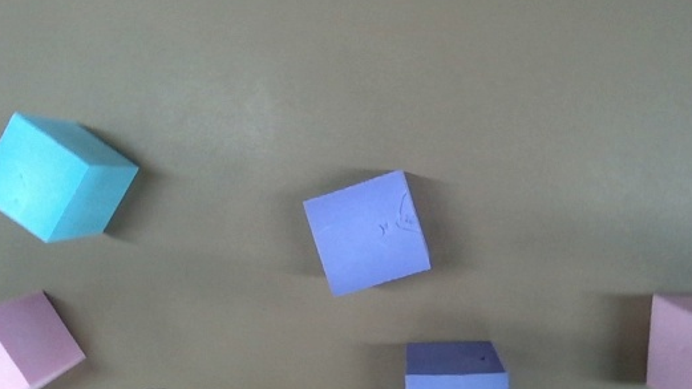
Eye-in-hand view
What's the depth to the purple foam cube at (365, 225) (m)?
Around 0.299 metres.
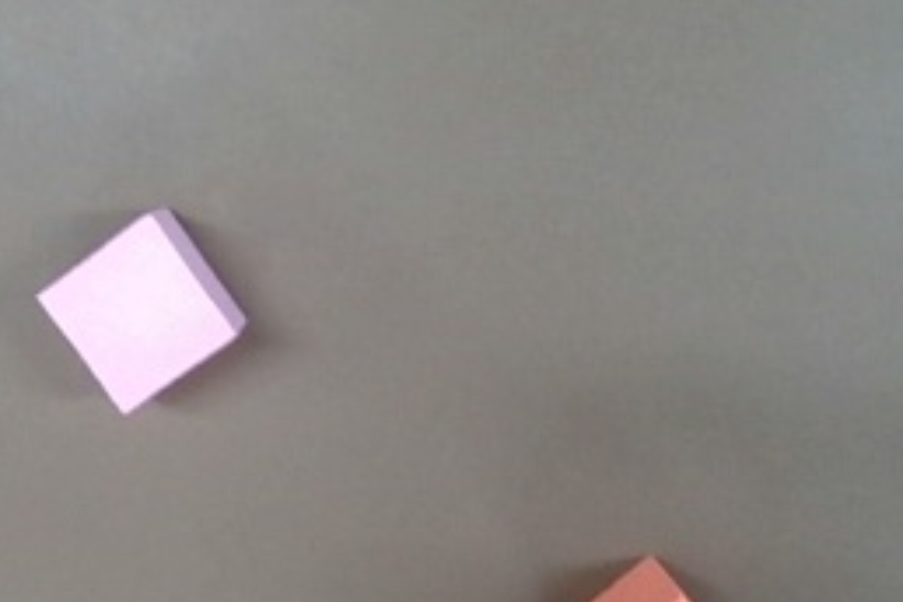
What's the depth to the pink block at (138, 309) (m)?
Around 0.565 metres.
